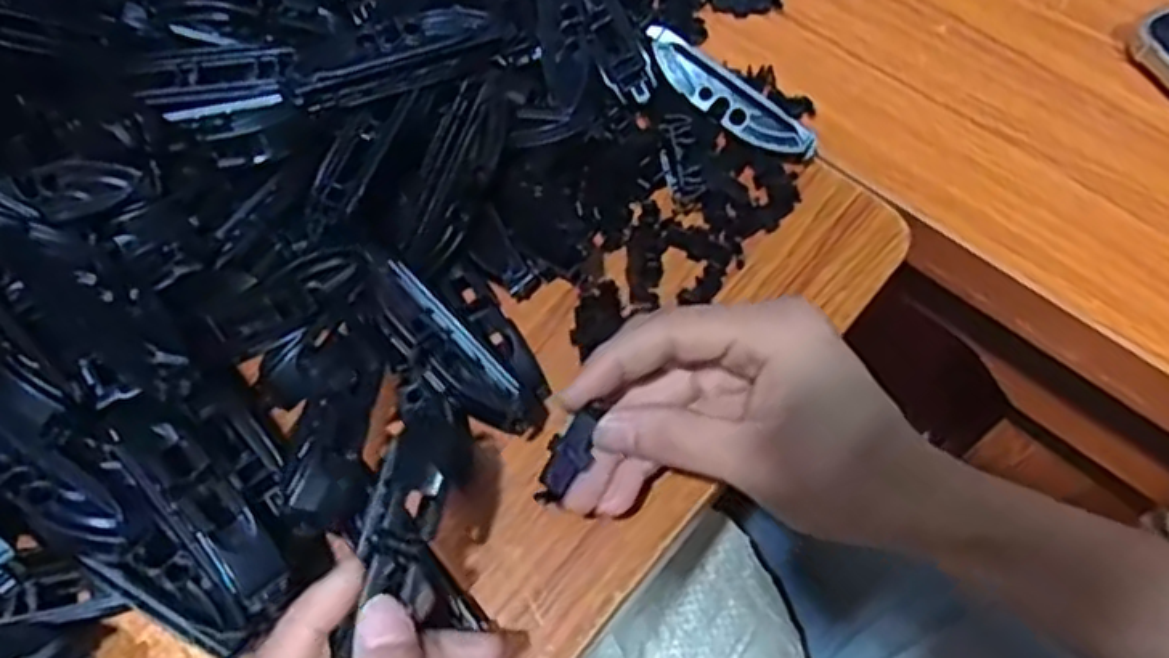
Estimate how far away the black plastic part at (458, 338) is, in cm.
32.1
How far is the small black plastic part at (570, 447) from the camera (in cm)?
29.5
